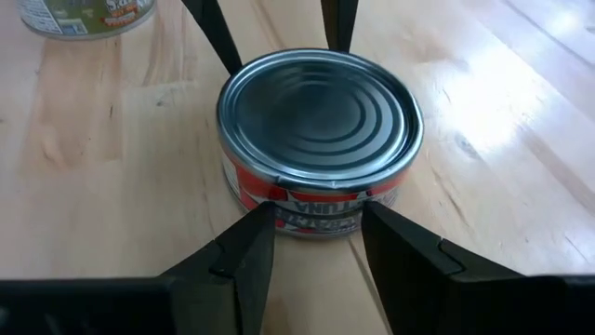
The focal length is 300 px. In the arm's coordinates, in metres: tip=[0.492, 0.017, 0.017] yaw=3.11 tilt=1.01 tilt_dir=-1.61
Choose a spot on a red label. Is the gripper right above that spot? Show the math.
Red label: at (321, 209)
Where the gripper would land: (325, 216)
Error right in the picture ≈ -0.002 m
Error up in the picture ≈ 0.000 m
Picture right, in the arm's axes = (cos(yaw), sin(yaw)) = (cos(3.11), sin(3.11)) = (-1.000, 0.032)
Picture up, in the arm's axes = (-sin(yaw), cos(yaw)) = (-0.032, -1.000)
Move = error right × picture right + error up × picture up = -0.002 × (-1.000, 0.032) + 0.000 × (-0.032, -1.000) = (0.002, 0.000) m
Goal = tip + move = (0.492, 0.017) + (0.002, 0.000) = (0.494, 0.017) m
Length of the move = √(0.002² + 0.000²) = 0.002 m
Lined up (within 0.02 m)? 0.002 < 0.02, so yes
